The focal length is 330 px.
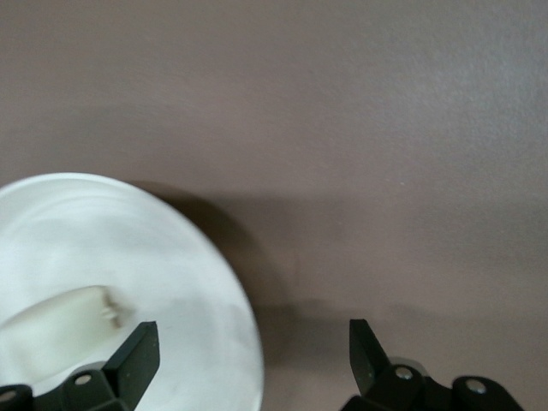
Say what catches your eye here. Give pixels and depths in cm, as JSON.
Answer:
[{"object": "plate", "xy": [128, 257], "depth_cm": 19.2}, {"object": "bun", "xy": [51, 330], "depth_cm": 19.1}]

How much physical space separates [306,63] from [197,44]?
59mm

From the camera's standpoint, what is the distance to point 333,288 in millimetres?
179

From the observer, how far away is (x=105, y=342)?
203 millimetres

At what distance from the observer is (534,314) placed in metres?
0.164

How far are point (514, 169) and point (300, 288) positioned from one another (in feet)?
0.395

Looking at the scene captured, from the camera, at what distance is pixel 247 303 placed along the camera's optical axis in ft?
0.589

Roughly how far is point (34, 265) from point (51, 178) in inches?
2.96

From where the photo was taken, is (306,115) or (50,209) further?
(50,209)

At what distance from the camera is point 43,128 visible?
195mm

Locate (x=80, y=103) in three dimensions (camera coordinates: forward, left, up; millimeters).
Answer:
(189, 112, 60)

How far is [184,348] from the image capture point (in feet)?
0.643

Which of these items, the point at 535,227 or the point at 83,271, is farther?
the point at 83,271

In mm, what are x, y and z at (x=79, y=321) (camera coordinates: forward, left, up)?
(195, 117, -68)

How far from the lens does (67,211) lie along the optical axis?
0.189 m

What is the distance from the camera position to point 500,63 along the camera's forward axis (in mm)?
151

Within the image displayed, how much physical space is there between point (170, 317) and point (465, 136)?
0.186 metres
